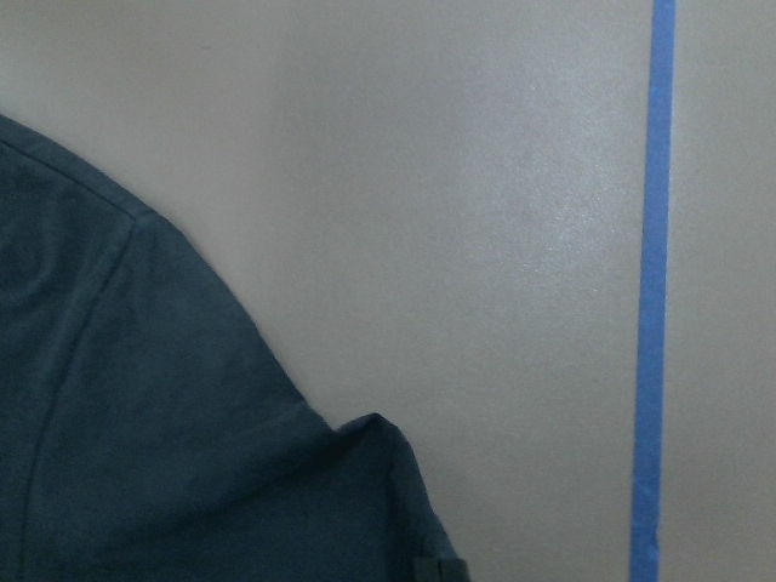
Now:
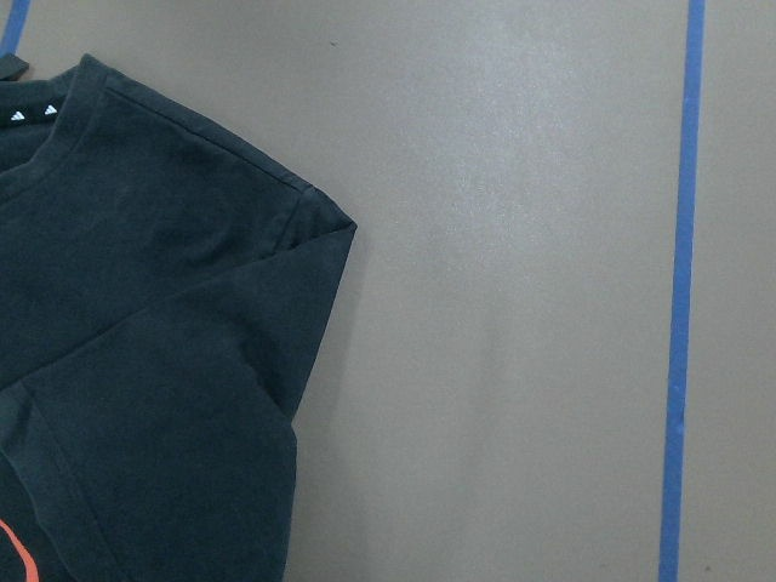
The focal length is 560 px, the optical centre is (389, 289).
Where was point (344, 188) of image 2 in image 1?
[201, 216]
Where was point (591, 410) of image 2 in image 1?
[511, 519]
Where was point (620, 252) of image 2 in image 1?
[558, 292]
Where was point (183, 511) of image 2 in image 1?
out of view
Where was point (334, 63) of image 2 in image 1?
[204, 71]
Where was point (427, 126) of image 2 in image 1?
[309, 138]
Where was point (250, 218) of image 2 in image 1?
[80, 255]
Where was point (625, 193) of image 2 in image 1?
[566, 212]
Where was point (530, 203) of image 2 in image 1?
[436, 228]
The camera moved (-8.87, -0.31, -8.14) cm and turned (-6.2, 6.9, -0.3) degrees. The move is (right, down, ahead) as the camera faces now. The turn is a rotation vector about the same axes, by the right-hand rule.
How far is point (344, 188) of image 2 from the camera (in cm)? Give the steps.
Match in image 1: (201, 216)
Lens distortion: small
Without the rotation = (201, 216) rotated by (6.2, -6.9, 0.3) degrees = (118, 147)
Shift in x = 118 - 344 = -226 px
Pixels from centre = 118 - 389 = -271 px
Depth = (focal length × move right - pixels from centre × move ahead) / shift = (560 × (-8.87) - (-271) × (-8.14)) / (-226) = (-4967.2 - 2205.94) / (-226) = -7173.14 / (-226) = 31.7 cm
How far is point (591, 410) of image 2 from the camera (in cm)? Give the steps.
Match in image 1: (511, 519)
Lens distortion: small
Without the rotation = (511, 519) rotated by (6.2, -6.9, 0.3) degrees = (438, 448)
Shift in x = 438 - 591 = -153 px
Pixels from centre = 438 - 389 = 49 px
Depth = (focal length × move right - pixels from centre × move ahead) / shift = (560 × (-8.87) - 49 × (-8.14)) / (-153) = (-4967.2 - (-398.86)) / (-153) = -4568.34 / (-153) = 29.9 cm
